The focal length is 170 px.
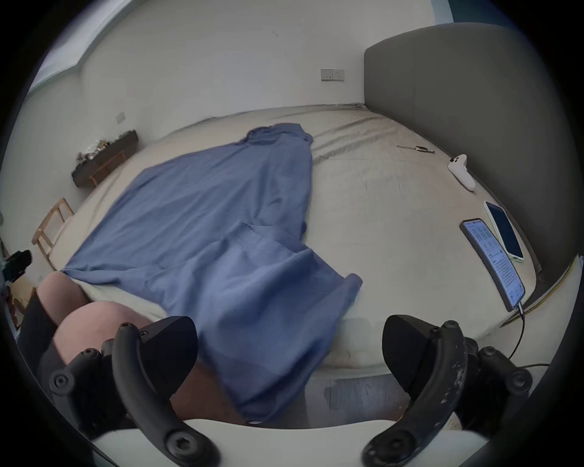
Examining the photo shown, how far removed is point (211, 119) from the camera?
1147 millimetres

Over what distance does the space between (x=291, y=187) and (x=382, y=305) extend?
8.02 inches

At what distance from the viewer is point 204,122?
1.12m

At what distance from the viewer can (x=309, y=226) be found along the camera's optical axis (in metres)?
0.21

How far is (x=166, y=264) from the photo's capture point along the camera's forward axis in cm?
18.4

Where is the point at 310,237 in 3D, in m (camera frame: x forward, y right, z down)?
(0.201, 0.021, 0.004)

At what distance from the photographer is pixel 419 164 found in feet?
1.03

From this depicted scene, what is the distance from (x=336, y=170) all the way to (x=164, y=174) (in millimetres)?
479

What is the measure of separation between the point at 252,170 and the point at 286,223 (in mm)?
165

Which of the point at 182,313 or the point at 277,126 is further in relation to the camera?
the point at 277,126

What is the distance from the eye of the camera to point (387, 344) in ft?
0.24

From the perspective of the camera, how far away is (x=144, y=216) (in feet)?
0.84

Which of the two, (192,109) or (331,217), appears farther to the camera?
(192,109)

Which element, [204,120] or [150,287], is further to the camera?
[204,120]

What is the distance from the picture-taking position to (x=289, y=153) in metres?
0.34

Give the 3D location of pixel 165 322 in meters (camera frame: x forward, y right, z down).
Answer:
(0.060, -0.061, 0.042)

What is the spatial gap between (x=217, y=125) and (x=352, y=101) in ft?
3.35

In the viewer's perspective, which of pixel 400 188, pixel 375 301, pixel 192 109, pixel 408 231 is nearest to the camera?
pixel 375 301

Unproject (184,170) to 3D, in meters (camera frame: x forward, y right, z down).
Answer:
(0.390, -0.292, -0.173)

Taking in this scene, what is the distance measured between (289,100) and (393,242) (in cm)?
139.0

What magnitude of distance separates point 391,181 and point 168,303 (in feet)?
1.19

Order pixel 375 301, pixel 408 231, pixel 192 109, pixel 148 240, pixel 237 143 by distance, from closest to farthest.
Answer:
1. pixel 375 301
2. pixel 408 231
3. pixel 148 240
4. pixel 237 143
5. pixel 192 109

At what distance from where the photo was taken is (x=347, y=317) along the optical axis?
0.448ft
